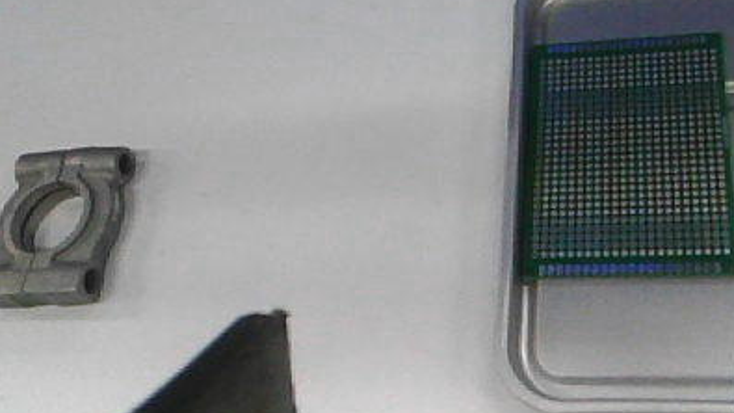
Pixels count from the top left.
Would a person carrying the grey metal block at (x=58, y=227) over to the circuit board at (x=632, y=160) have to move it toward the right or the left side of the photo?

right

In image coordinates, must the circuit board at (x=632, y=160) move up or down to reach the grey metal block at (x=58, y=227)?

down

